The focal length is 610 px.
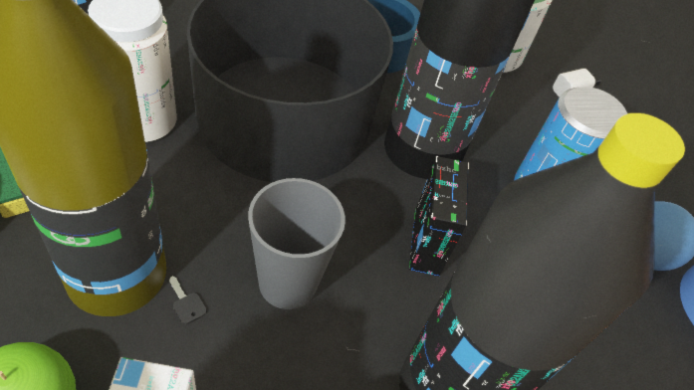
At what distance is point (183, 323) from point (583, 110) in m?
0.404

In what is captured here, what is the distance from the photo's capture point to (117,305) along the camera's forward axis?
499 mm

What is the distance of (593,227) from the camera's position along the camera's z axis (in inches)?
11.48

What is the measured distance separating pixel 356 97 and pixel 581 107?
206 mm

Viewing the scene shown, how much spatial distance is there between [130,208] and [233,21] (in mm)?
318

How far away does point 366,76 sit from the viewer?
2.245 feet

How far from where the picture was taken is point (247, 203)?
603 millimetres

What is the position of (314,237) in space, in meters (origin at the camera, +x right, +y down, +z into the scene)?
(-0.029, 0.037, 0.533)

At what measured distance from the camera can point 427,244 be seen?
546 mm

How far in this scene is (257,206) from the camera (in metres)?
0.482

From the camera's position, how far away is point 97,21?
517mm

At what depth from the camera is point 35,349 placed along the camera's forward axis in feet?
1.395

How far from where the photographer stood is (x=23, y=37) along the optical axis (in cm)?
30.7

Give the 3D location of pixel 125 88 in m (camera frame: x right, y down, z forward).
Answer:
(-0.130, -0.063, 0.354)

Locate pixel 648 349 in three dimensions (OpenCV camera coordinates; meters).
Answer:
(0.272, 0.140, 0.569)
